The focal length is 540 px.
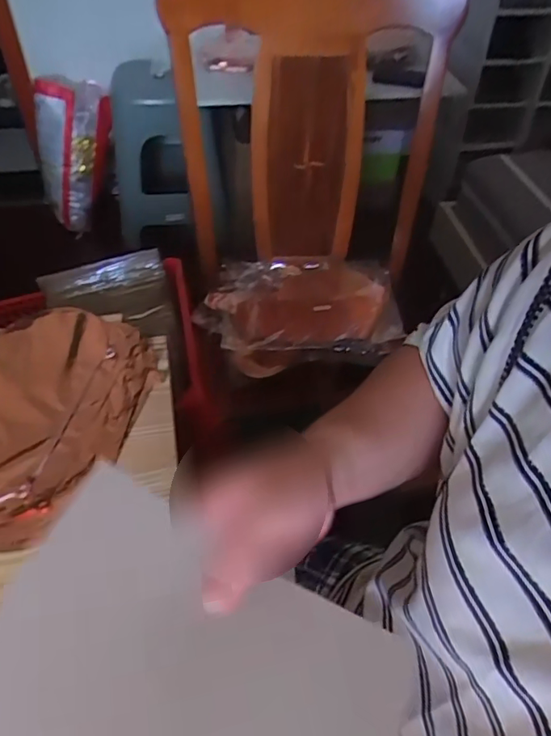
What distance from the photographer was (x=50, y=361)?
20.95 inches

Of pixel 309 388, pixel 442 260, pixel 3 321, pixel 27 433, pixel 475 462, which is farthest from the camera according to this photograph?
pixel 442 260

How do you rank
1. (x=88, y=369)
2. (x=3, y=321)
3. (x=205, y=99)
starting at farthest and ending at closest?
(x=205, y=99) → (x=3, y=321) → (x=88, y=369)

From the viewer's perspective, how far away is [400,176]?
2.664m

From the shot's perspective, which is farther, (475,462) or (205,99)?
(205,99)

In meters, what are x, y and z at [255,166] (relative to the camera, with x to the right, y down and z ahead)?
(-0.040, -0.408, 1.099)

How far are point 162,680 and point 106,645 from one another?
0.034 m

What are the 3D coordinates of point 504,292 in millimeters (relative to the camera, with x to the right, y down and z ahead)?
(130, -43, 308)

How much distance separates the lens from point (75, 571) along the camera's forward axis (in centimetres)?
27.8

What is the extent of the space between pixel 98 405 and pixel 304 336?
48.3cm

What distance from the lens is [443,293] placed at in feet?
6.979

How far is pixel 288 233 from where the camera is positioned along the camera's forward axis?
3.809 feet

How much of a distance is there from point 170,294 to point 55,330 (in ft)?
1.125

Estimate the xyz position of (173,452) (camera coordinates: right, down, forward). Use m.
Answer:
(-0.085, 0.070, 0.448)

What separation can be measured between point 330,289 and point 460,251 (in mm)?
1233

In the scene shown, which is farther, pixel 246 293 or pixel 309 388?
pixel 246 293

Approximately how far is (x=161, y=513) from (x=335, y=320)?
687mm

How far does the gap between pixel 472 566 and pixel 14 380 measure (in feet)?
1.410

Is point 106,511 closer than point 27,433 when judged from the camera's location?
Yes

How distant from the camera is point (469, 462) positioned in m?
0.311

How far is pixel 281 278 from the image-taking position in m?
1.039

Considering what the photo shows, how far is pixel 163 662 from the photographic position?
0.277 metres

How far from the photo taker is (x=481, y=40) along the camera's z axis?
6.956 ft
